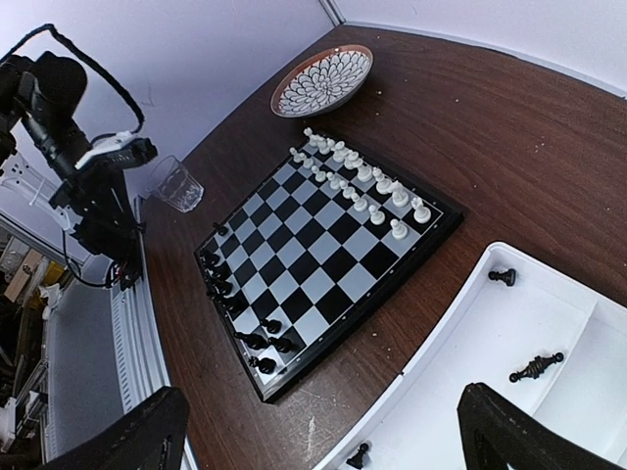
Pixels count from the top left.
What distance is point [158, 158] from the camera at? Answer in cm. roughly 75.7 centimeters
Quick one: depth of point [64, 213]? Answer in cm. roughly 49.1 centimeters
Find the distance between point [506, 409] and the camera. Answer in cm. roughly 7.1 centimeters
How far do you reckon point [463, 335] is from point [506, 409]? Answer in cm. roughly 21.2 centimeters
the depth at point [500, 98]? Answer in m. roughly 0.375 meters
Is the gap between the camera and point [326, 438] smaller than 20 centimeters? no
